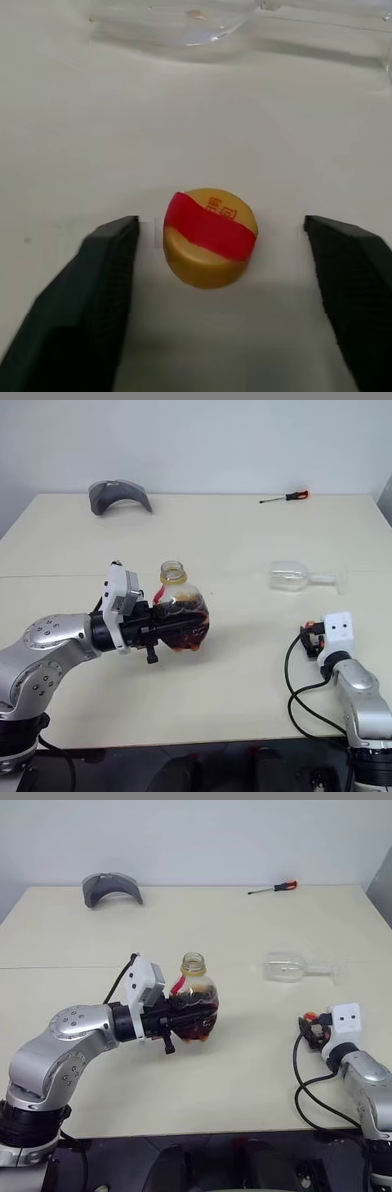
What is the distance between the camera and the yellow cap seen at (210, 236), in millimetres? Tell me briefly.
Looks like 89mm.
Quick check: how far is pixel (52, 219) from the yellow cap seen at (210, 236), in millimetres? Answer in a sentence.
They're about 53mm apart.
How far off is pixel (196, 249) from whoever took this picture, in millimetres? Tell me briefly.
88mm, roughly.
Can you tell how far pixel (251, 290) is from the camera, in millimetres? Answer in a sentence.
The camera is 96mm from pixel (251, 290).
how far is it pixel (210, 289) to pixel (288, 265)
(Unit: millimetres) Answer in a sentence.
It comes to 26mm.
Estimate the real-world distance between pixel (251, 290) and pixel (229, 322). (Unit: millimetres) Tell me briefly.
12mm or so.
